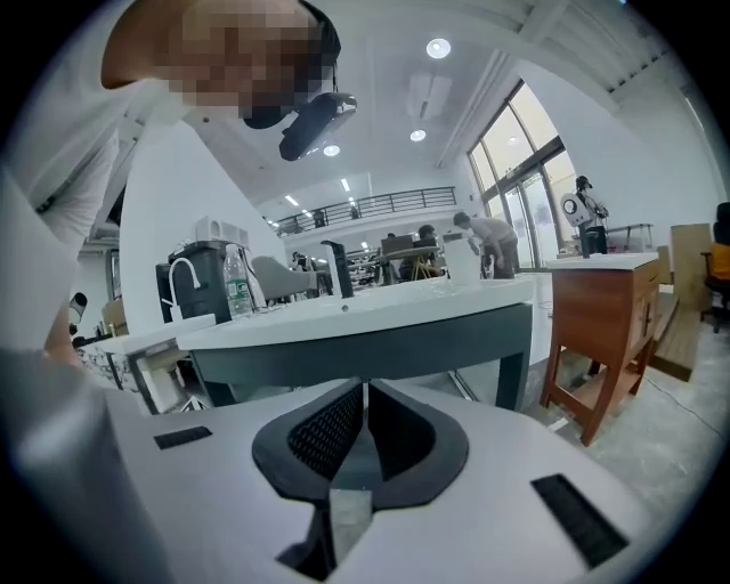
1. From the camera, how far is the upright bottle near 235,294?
41 cm
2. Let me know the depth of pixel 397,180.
546 cm
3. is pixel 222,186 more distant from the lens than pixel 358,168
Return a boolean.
False
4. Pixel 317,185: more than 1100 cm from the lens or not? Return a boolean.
False
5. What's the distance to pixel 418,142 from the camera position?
434 cm
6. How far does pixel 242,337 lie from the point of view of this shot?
23 cm
